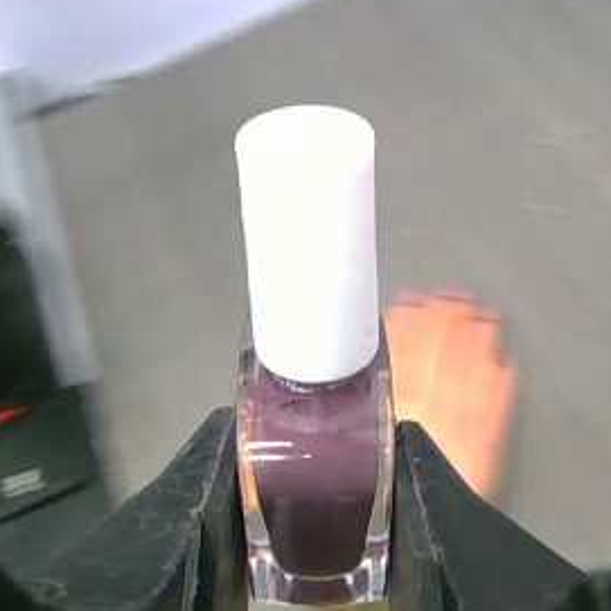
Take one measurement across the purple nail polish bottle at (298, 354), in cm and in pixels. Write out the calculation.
Physical size ≈ 1.9 cm
Edge pixels: (241, 355), (385, 354)
Apparent size = √((385 − 241)² + (355 − 354)²) = 144 px
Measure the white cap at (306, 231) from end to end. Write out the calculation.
Physical size ≈ 3.3 cm
Edge pixels: (304, 106), (309, 381)
Apparent size = √((309 − 304)² + (381 − 106)²) = 275 px
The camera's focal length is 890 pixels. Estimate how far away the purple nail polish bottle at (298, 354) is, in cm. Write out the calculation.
Depth = focal length × physical size ÷ apparent size = 890 × 1.9 ÷ 144 = 11.7 cm
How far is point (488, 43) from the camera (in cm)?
61.4
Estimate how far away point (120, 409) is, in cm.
50.7
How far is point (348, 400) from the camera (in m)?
0.11
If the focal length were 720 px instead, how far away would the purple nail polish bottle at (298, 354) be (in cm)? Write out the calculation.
Depth = focal length × physical size ÷ apparent size = 720 × 1.9 ÷ 144 = 9.5 cm
